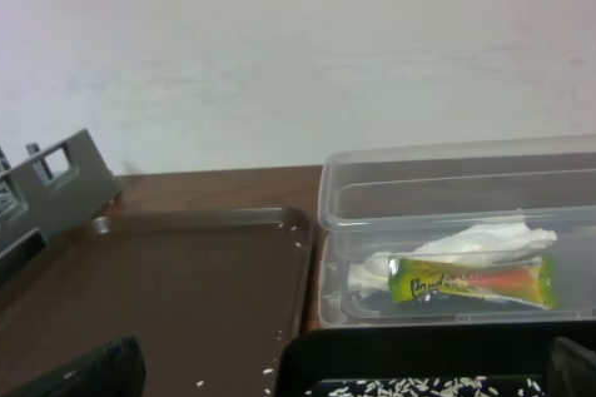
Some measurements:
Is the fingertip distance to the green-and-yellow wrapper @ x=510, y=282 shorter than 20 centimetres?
no

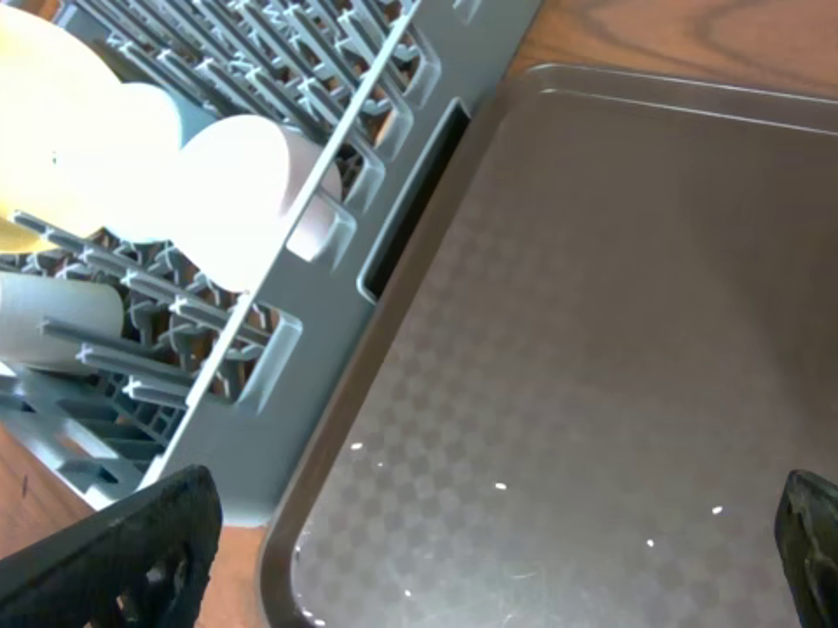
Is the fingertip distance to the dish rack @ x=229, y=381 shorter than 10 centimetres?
no

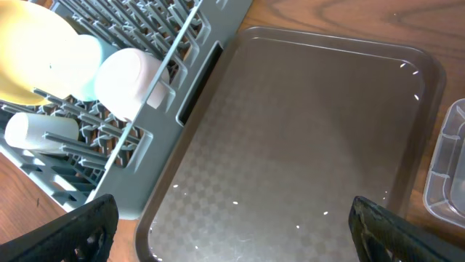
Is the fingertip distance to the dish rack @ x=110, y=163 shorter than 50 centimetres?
yes

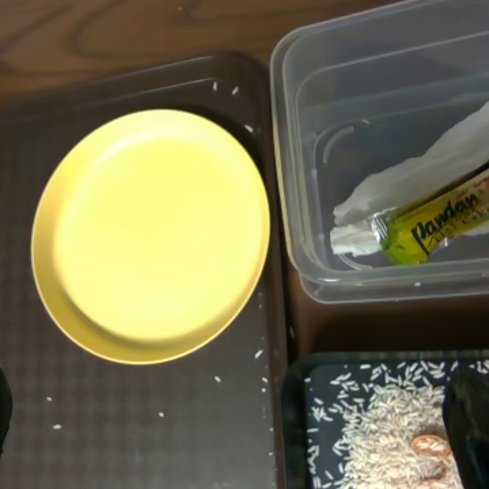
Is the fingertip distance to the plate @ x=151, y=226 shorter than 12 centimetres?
no

